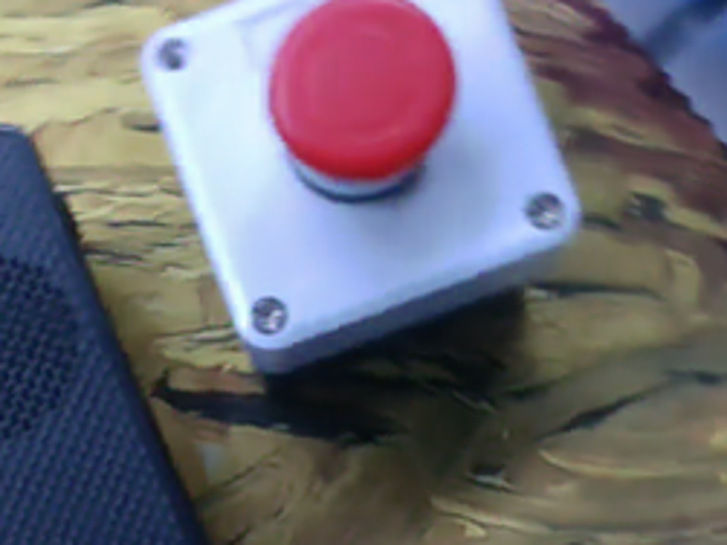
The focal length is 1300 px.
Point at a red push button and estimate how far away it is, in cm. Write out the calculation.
Pixel: (363, 73)
Opposite edges: (270, 91), (453, 91)
Apparent span = 453 - 270 = 183 px
True span ≈ 3.2 cm
Distance from the camera = focal length · true span / apparent span = 1300 · 3.2 / 183 = 22.7 cm
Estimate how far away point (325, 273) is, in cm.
25.7
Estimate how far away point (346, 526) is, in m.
0.318
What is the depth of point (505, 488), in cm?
31.6
